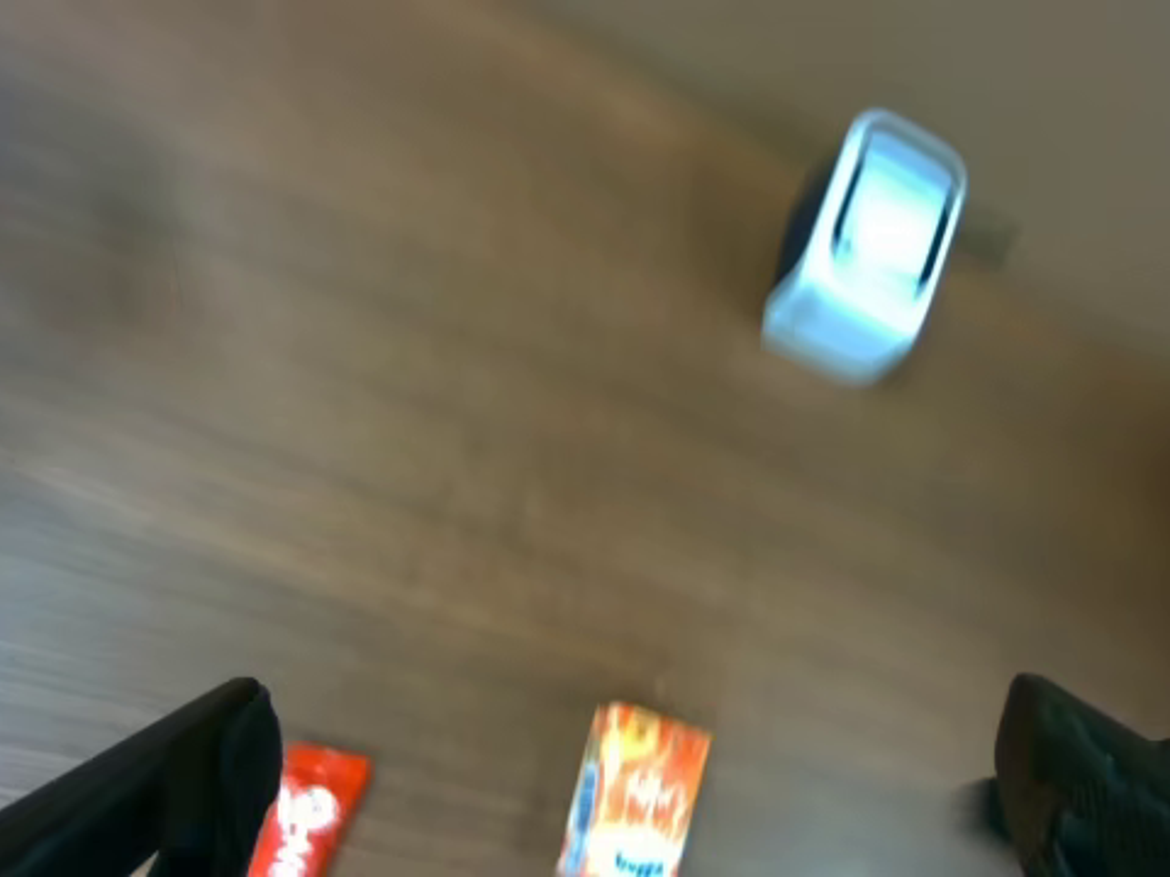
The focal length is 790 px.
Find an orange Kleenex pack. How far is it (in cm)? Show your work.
Pixel: (647, 751)
Edges: (578, 786), (689, 814)
Span in pixels = sqrt((689 - 578)^2 + (814 - 786)^2) = 114 px
True span: about 5.2 cm
Distance = focal length * true span / span in pixels = 790 * 5.2 / 114 = 36.0 cm
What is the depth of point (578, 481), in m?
0.422
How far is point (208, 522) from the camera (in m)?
0.345
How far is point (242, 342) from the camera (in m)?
0.376
